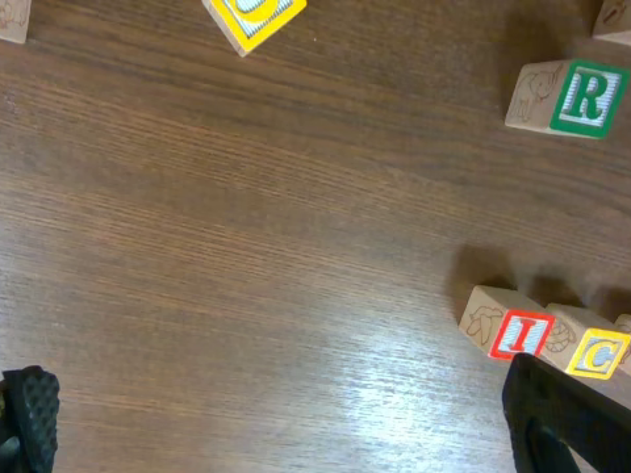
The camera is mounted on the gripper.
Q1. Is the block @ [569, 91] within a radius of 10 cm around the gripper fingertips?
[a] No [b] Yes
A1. [a]

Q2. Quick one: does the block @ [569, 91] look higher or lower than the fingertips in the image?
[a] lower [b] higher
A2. [b]

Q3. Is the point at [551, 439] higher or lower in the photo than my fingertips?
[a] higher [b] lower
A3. [b]

